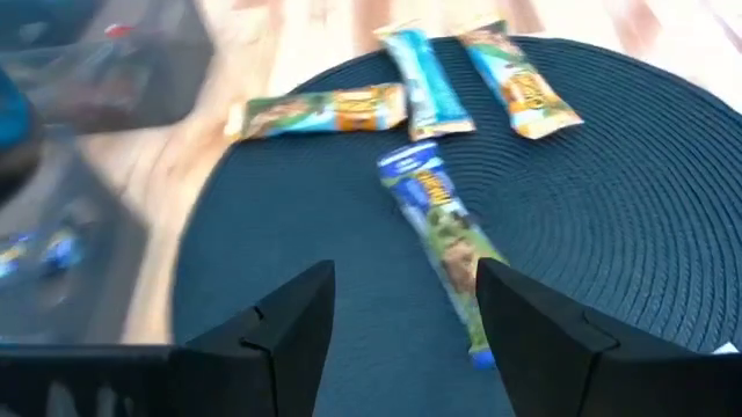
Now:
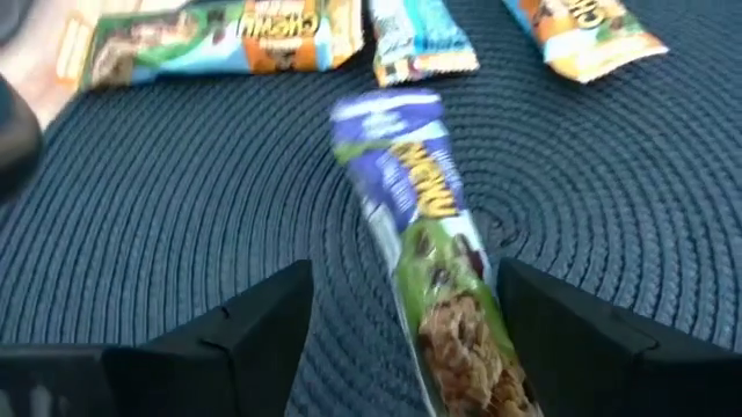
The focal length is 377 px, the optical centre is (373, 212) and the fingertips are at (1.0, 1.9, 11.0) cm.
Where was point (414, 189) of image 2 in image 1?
[427, 193]
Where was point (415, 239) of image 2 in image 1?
[432, 217]
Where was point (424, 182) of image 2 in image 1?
[433, 189]
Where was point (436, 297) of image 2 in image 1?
[447, 242]
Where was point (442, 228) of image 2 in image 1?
[445, 209]
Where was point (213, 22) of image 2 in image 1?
[317, 103]
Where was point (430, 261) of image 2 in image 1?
[442, 226]
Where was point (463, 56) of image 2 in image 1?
[464, 123]
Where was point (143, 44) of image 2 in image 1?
[276, 116]
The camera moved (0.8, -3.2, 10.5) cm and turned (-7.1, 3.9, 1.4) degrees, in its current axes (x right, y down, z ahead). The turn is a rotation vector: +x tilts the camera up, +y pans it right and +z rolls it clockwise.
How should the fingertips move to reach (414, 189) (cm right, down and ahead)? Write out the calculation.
Same point in image 1: (427, 193)
Lens distortion: small
Corrected for the turn = (427, 193) rotated by (7.1, -3.9, -1.4) degrees = (401, 145)
Parallax in y = 145 − 189 = -44 px
Pixels from centre = 145 − 212 = -67 px
Depth = (focal length × move down − pixels from centre × move ahead) / parallax = (377 × (-3.2) − (-67) × 10.5) / (-44) = (-1206.4 − (-703.5)) / (-44) = -502.9 / (-44) = 11.4 cm
Right of the camera = (x − centre x) × depth / focal length = (414 − 373) × 11.4 / 377 = 1.2 cm
Down from the camera = (y − centre y) × depth / focal length = (189 − 212) × 11.4 / 377 = -0.7 cm
Offset = (right, down, depth) − fingertips = (1.2, -0.7, 11.4) − (1.0, 1.9, 11.0) = (0.2, -2.6, 0.4) cm
Is that point where the fingertips would close? no
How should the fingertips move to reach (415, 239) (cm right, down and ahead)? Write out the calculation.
Same point in image 1: (432, 217)
Lens distortion: small
Corrected for the turn = (432, 217) rotated by (7.1, -3.9, -1.4) degrees = (406, 169)
Parallax in y = 169 − 239 = -70 px
Pixels from centre = 169 − 212 = -43 px
Depth = (focal length × move down − pixels from centre × move ahead) / parallax = (377 × (-3.2) − (-43) × 10.5) / (-70) = (-1206.4 − (-451.5)) / (-70) = -754.9 / (-70) = 10.8 cm
Right of the camera = (x − centre x) × depth / focal length = (415 − 373) × 10.8 / 377 = 1.2 cm
Down from the camera = (y − centre y) × depth / focal length = (239 − 212) × 10.8 / 377 = 0.8 cm
Offset = (right, down, depth) − fingertips = (1.2, 0.8, 10.8) − (1.0, 1.9, 11.0) = (0.2, -1.1, -0.2) cm
Is that point where the fingertips would close? maybe
